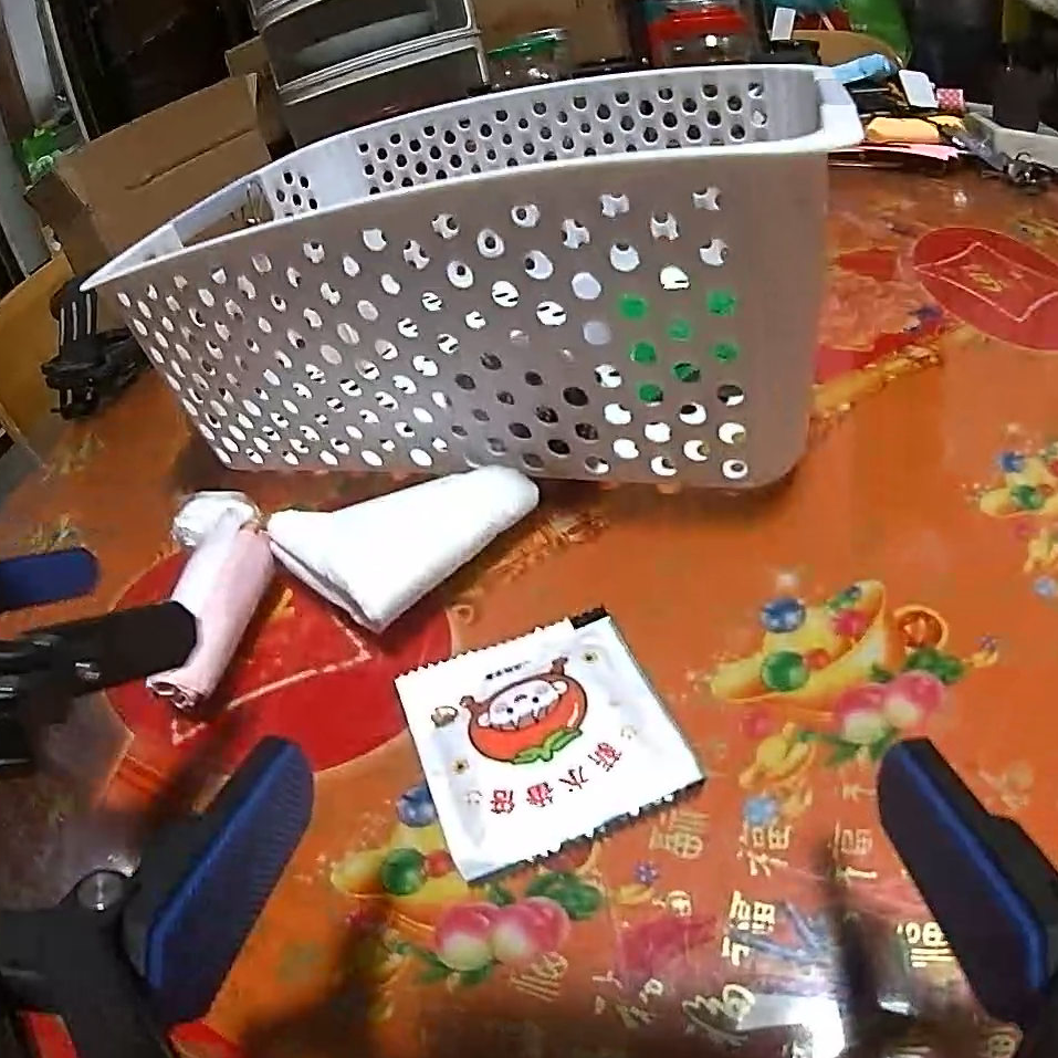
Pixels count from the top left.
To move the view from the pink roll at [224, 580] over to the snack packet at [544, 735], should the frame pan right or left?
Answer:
right
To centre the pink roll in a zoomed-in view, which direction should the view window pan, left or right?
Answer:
left
